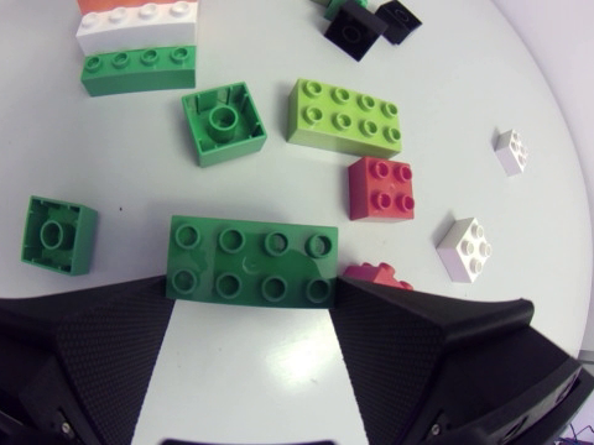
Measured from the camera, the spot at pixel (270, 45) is 153 mm away.
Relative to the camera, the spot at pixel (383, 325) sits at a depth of 74 mm.
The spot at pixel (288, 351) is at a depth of 136 mm.
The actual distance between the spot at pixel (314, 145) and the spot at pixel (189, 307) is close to 105 mm.
